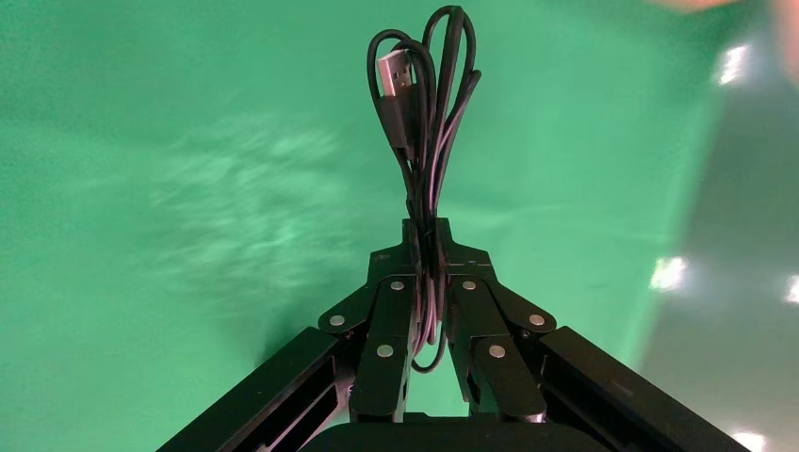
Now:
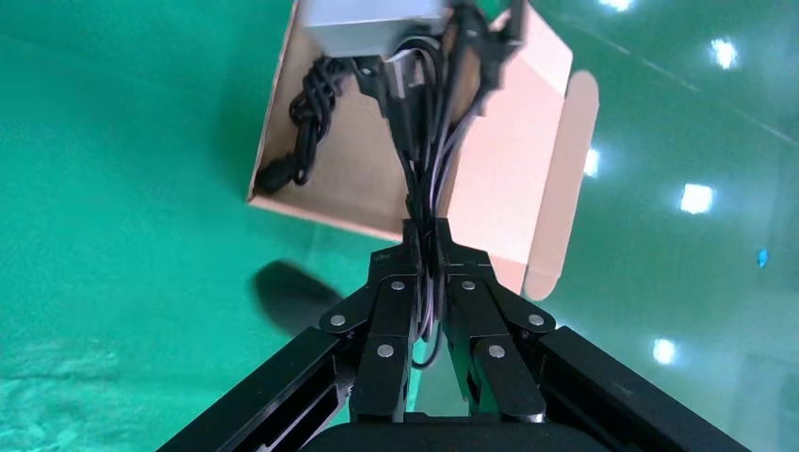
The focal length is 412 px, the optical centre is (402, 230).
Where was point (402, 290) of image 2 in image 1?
on the gripper
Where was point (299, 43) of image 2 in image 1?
out of view
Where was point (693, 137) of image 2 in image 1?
out of view
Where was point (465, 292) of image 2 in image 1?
on the gripper
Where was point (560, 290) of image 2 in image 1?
out of view
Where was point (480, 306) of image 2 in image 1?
on the gripper
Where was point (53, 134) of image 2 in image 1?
out of view
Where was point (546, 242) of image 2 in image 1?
out of view
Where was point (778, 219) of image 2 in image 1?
out of view
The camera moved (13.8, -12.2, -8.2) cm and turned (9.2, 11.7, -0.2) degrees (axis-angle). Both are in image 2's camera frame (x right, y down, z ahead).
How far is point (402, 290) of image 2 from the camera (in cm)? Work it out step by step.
Match in image 1: it moves with the camera, so can't triangulate
Depth ≈ 11.3 cm
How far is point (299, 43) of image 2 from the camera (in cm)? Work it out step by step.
Match in image 1: out of view, so can't triangulate
Depth ≈ 36.6 cm
